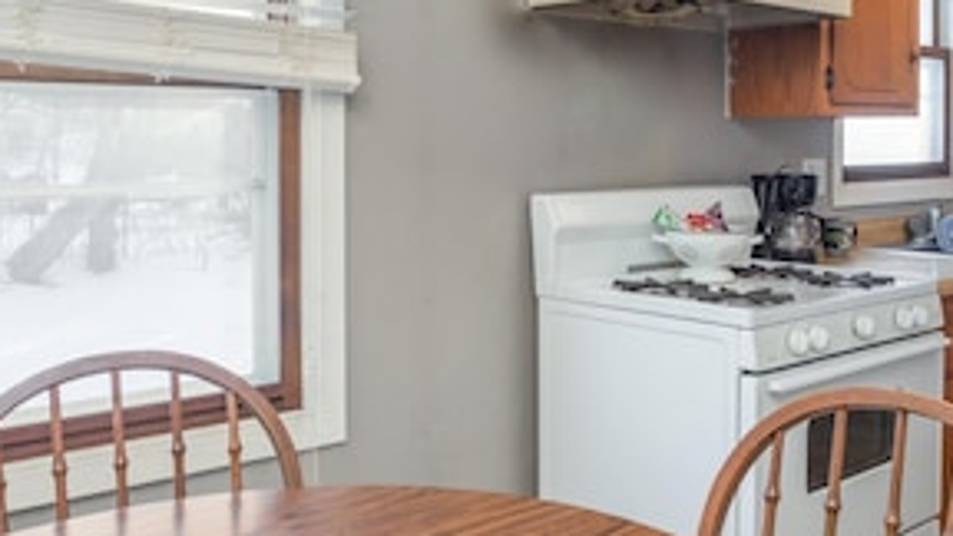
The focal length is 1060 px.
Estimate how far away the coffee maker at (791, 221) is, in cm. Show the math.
Endpoints: (787, 169), (787, 260)
Real span ~ 26.4 cm
Span in the image = 260 - 169 = 91 px
Distance = focal length * real span / span in the image = 1060 * 26.4 / 91 = 307.5 cm
